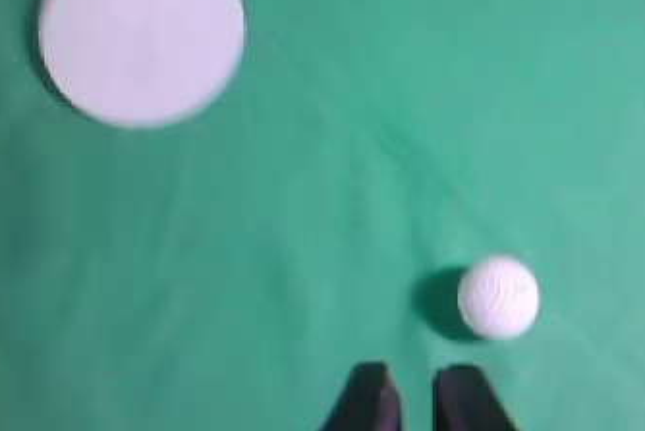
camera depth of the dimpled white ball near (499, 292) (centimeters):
46
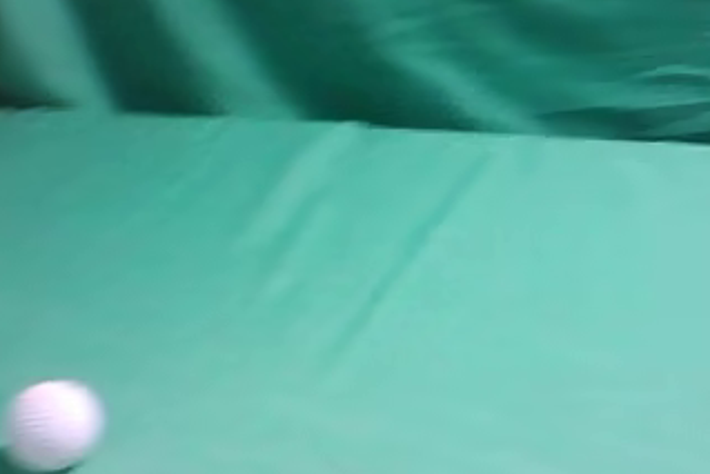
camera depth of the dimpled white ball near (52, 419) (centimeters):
48
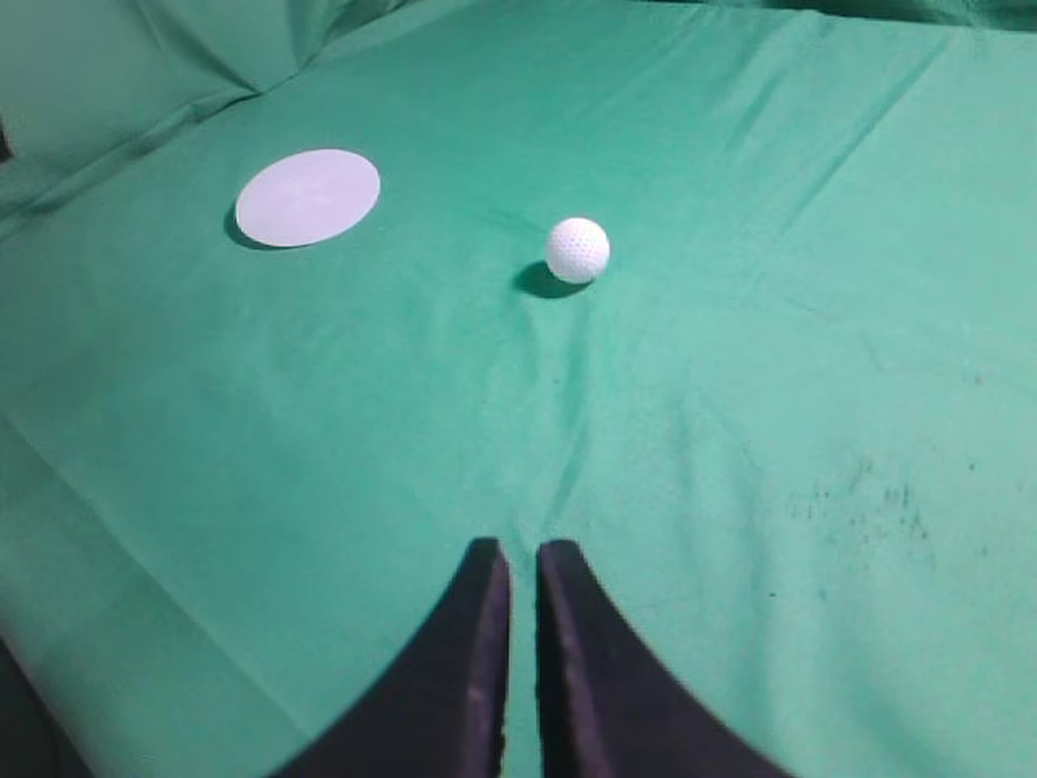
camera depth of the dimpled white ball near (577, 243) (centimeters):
48
